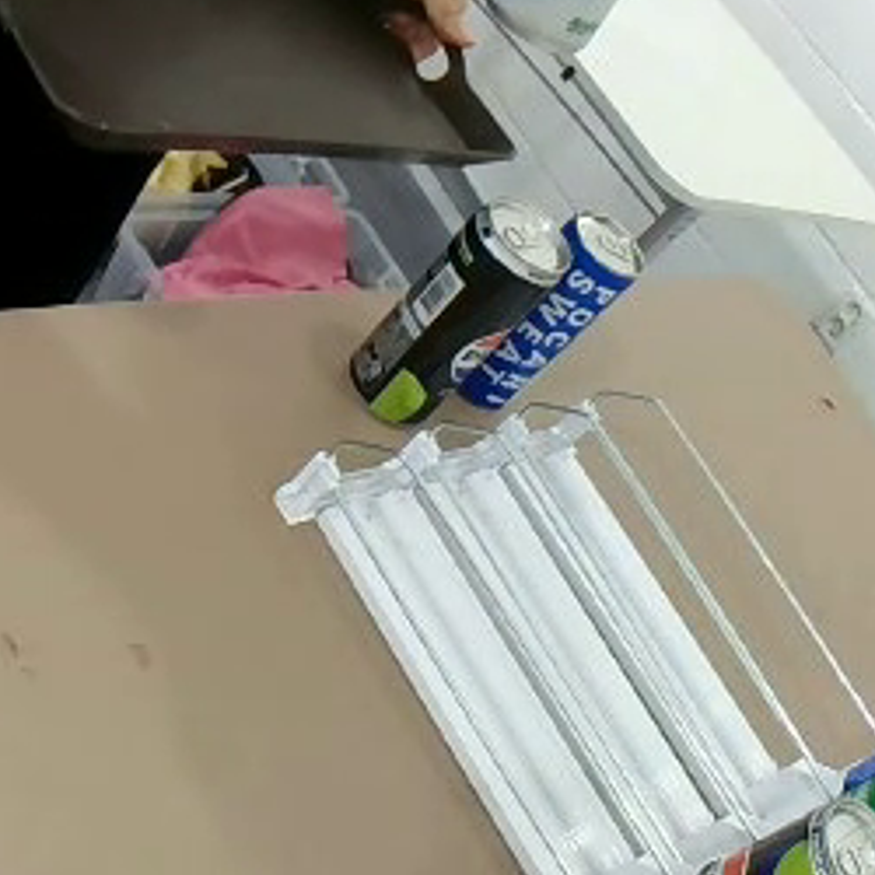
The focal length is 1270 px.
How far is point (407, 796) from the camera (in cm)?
57.5
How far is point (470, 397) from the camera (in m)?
0.754
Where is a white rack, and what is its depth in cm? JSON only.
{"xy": [628, 768], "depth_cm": 66.1}
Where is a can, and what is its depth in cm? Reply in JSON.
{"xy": [607, 253], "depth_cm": 69.3}
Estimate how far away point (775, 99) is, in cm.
157.4
